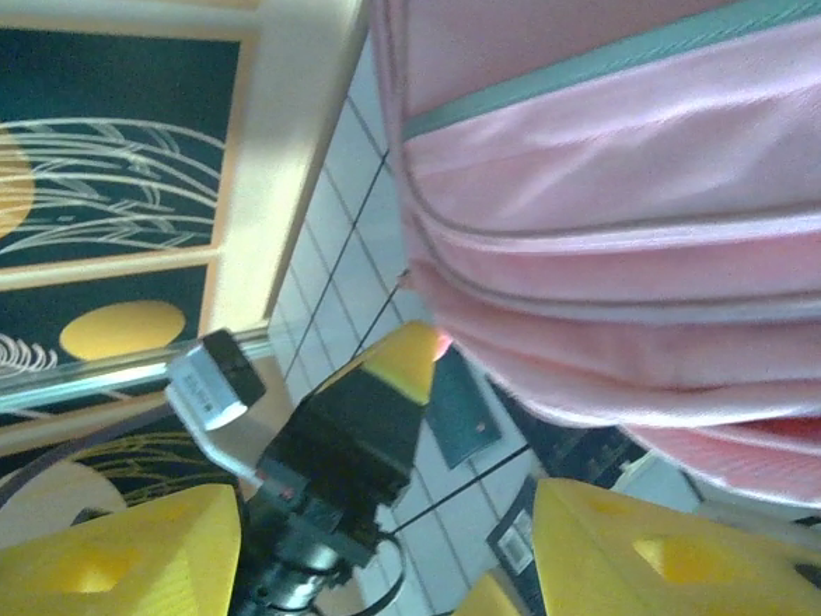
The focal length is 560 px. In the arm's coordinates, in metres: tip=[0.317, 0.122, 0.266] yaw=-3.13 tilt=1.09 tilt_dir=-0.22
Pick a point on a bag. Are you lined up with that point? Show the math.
Bag: at (604, 128)
Spot straight below the gripper: right of the picture
Error right in the picture: about -0.060 m
Error up in the picture: about 0.066 m
Picture right, in the arm's axes = (cos(yaw), sin(yaw)) = (cos(-3.13), sin(-3.13)) = (-1.000, -0.012)
Picture up, in the arm's axes = (-sin(yaw), cos(yaw)) = (0.012, -1.000)
Move = error right * picture right + error up * picture up = -0.060 * (-1.000, -0.012) + 0.066 * (0.012, -1.000) = (0.061, -0.065) m
Goal = tip + move = (0.317, 0.122) + (0.061, -0.065) = (0.378, 0.057) m
Length of the move = sqrt(0.061^2 + (-0.065)^2) = 0.089 m
Lined up (within 0.02 m)? 0.089 >= 0.02, so no
